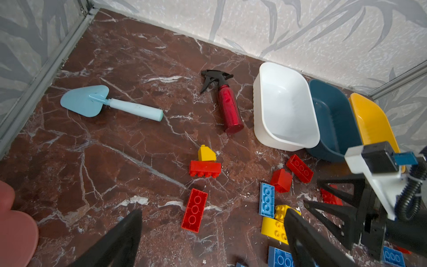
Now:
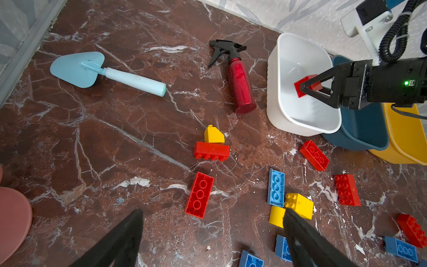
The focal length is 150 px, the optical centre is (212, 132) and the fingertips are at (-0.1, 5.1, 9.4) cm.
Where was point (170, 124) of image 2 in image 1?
[166, 145]
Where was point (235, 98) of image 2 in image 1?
[225, 120]
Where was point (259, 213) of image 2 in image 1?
[251, 226]
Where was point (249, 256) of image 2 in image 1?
out of view
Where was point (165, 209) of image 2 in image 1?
[163, 225]
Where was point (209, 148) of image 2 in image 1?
[202, 166]
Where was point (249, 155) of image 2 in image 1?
[240, 171]
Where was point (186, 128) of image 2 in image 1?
[181, 148]
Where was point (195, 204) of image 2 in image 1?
[190, 219]
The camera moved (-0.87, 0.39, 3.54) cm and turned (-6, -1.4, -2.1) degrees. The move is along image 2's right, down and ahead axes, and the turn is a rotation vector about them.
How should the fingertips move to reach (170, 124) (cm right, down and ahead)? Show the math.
Same point in image 1: (166, 145)
Lens distortion: small
Corrected for the turn = (166, 145) rotated by (6, 1.4, 2.1) degrees = (170, 128)
Disparity in y = 128 − 124 = 4 px, too small to triangulate
Depth by eye ≈ 29.8 cm
Right of the camera = (x − centre x) × depth ÷ focal length = (170 − 212) × 29.8 ÷ 150 = -8.3 cm
Down from the camera = (y − centre y) × depth ÷ focal length = (124 − 132) × 29.8 ÷ 150 = -1.6 cm
Offset = (right, down, depth) − fingertips = (-8.3, -1.6, 29.8) − (-0.1, 5.1, 9.4) = (-8.2, -6.7, 20.4) cm
Between the fingers? no
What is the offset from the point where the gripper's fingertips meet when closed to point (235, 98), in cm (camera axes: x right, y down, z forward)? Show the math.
Same point in image 1: (225, 120)
Lens distortion: small
Corrected for the turn = (225, 120) rotated by (6, 1.4, 2.1) degrees = (230, 105)
Disparity in y = 105 − 98 = 7 px, too small to triangulate
Depth by eye ≈ 32.3 cm
Right of the camera ≈ 4.9 cm
Down from the camera ≈ -6.9 cm
Offset = (right, down, depth) − fingertips = (4.9, -6.9, 32.3) − (-0.1, 5.1, 9.4) = (5.0, -12.0, 22.9) cm
Between the fingers? no
